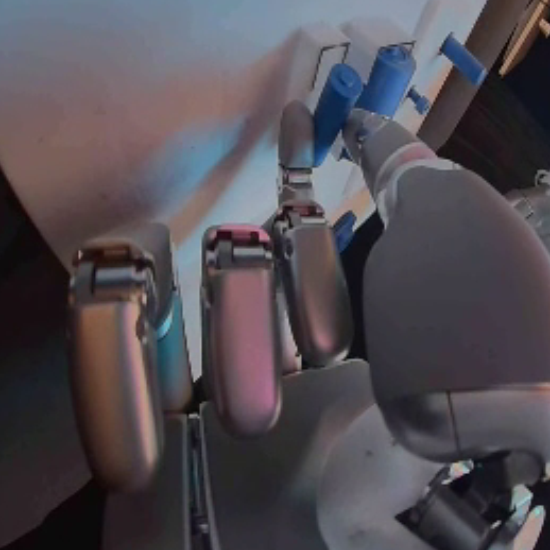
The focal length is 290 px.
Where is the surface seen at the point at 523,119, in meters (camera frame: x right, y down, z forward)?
(2.008, -0.946, 1.558)

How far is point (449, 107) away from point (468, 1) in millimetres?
279

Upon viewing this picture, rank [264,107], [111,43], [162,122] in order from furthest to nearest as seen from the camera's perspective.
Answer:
[264,107]
[162,122]
[111,43]

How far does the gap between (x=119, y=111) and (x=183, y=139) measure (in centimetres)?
2.9

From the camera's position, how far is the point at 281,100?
0.122 meters

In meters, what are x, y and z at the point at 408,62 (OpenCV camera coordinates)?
(0.066, -0.085, 0.115)

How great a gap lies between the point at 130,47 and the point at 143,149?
0.106 feet

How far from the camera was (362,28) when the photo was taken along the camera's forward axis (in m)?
0.107

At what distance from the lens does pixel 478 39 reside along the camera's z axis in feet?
0.830

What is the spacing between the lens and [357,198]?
334mm

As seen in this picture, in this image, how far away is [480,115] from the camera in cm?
142.3

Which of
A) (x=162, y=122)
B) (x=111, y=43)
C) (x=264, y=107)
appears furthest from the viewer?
(x=264, y=107)

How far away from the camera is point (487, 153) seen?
1304mm

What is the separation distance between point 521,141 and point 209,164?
7.714 feet

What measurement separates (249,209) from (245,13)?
0.335ft

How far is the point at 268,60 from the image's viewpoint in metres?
0.100

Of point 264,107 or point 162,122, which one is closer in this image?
point 162,122

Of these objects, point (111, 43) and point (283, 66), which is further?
point (283, 66)

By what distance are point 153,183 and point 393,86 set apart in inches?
4.61

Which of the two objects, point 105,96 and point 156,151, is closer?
point 105,96

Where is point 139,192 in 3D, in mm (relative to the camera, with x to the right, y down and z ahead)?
(-54, -23, 106)

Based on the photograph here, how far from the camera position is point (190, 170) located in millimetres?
118

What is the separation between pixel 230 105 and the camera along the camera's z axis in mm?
106
